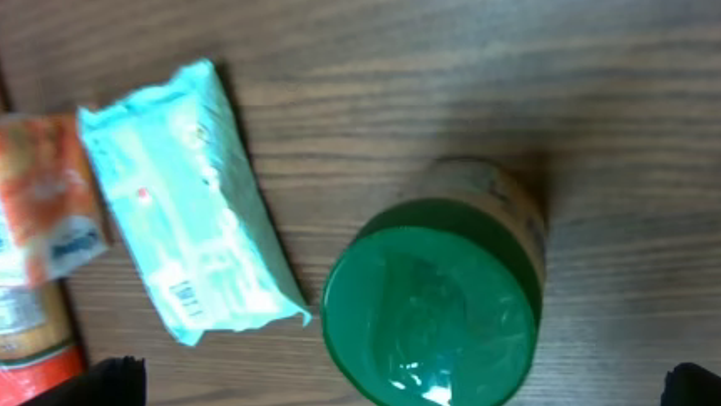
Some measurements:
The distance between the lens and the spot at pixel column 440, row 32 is 21.1 centimetres.
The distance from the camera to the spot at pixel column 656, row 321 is 21.5 centimetres.
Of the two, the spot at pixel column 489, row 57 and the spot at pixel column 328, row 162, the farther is the spot at pixel column 328, row 162.
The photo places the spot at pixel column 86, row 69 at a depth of 27.6 centimetres.
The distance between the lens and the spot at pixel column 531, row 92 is 20.6 centimetres.
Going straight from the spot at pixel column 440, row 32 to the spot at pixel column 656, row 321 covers 14.8 centimetres.
